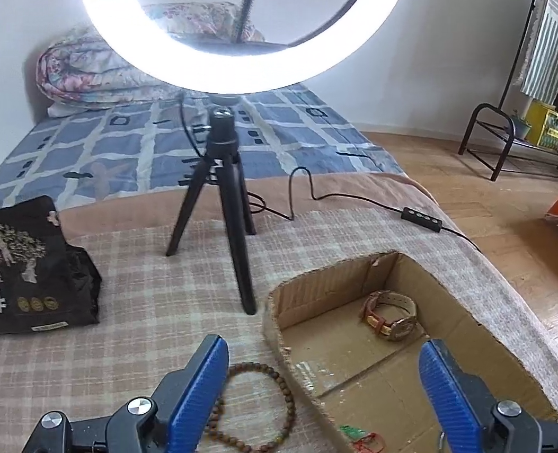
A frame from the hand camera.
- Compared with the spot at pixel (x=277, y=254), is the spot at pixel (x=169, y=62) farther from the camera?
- No
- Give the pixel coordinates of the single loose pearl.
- No single loose pearl in view, so I can't say.
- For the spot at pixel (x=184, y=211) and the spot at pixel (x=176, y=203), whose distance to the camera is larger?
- The spot at pixel (x=176, y=203)
